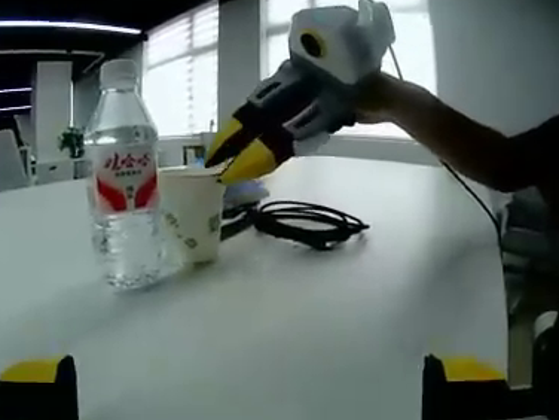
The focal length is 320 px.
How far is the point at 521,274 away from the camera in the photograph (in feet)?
5.641

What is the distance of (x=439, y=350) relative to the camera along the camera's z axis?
0.156m

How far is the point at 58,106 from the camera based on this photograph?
472.0 cm

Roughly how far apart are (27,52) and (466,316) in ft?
20.312

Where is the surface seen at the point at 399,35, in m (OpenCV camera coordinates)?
(1.043, -1.485, 2.254)

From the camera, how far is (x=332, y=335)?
0.179 meters

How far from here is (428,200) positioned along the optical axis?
0.619 metres

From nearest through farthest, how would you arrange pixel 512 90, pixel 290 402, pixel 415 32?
pixel 290 402 < pixel 512 90 < pixel 415 32

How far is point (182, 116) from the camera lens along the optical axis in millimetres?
4025

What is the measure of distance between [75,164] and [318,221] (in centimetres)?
317.7

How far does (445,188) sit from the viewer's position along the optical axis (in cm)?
81.2

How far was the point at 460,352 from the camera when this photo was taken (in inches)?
5.95

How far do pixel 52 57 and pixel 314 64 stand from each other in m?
6.637

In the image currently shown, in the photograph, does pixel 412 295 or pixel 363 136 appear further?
pixel 363 136

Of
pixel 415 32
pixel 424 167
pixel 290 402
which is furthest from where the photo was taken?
pixel 415 32

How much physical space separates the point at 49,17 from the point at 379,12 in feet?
15.830

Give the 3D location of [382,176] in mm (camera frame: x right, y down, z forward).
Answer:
(341, -110, 997)

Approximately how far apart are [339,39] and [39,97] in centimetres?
648.7

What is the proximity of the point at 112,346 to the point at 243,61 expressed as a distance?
3.547 meters

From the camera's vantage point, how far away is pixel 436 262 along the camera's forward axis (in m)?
0.288

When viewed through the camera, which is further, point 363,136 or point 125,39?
point 125,39

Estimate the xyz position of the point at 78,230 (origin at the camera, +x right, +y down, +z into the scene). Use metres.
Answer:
(-0.276, 0.027, 0.370)
